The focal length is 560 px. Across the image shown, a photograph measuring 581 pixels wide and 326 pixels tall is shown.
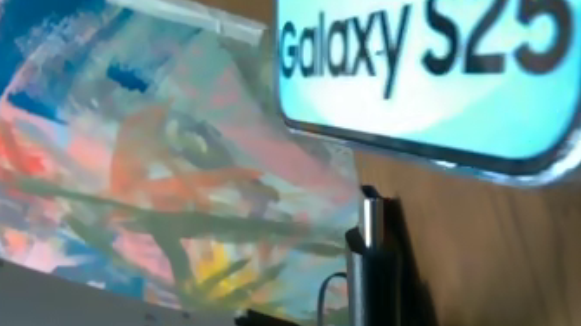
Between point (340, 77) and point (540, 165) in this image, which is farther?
point (340, 77)

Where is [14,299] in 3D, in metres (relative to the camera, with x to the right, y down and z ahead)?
(-0.146, 0.073, 0.315)

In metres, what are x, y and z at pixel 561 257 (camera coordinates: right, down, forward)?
(0.169, 0.059, 0.331)

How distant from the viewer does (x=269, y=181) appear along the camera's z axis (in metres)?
1.07

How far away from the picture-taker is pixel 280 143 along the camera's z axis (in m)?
1.00

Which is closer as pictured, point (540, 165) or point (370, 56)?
point (540, 165)

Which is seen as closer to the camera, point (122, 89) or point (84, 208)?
point (122, 89)

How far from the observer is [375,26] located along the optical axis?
6.1cm

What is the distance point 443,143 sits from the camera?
4.9cm

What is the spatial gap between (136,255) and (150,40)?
0.53 m

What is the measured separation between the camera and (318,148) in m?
1.02

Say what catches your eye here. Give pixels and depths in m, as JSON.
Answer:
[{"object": "multicoloured painted sheet", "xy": [104, 118], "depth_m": 0.952}]

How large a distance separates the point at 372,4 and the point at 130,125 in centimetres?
94.3

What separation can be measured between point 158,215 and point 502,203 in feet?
2.76

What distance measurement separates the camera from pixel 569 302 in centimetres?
31.7

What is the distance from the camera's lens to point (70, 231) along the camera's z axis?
1.15 meters

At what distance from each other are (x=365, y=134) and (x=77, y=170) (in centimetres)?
103.8

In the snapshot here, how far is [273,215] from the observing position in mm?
1139
